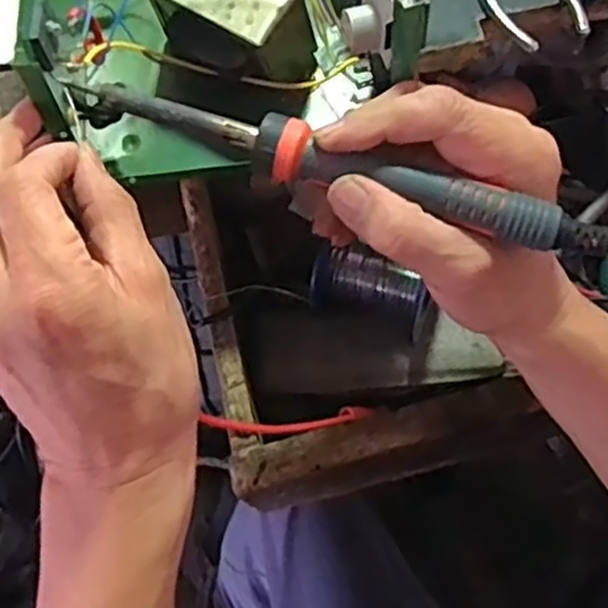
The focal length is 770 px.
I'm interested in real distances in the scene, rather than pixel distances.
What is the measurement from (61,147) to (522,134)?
0.18 m

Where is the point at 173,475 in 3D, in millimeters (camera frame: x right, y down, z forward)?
(-49, 62, 302)

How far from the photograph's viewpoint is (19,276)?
258 mm

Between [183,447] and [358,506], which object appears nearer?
[183,447]

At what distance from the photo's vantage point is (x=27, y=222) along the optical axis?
260mm

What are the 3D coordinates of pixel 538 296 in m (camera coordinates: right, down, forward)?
(0.099, -0.005, 0.332)

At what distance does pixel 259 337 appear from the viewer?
485 mm

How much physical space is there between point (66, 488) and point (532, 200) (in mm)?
208

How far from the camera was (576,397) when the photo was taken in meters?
0.37

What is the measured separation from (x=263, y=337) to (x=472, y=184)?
218mm

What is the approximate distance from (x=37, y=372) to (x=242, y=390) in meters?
0.17

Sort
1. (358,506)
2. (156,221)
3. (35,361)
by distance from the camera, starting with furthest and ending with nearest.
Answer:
(358,506)
(156,221)
(35,361)

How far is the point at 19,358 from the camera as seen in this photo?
0.27 metres

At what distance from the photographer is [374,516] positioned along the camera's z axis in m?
0.66

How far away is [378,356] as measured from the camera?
477 millimetres

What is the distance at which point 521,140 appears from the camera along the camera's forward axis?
0.30 m

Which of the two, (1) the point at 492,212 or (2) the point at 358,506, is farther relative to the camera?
(2) the point at 358,506

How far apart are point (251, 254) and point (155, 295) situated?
24.2cm

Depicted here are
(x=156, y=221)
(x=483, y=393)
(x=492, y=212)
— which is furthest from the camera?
(x=156, y=221)

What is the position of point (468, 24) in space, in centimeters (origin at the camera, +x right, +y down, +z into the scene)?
(8.9, -15.0, 40.0)

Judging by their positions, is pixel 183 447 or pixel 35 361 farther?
pixel 183 447

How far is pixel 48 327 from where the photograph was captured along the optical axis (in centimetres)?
25.6

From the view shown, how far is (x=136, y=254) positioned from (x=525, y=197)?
0.494ft
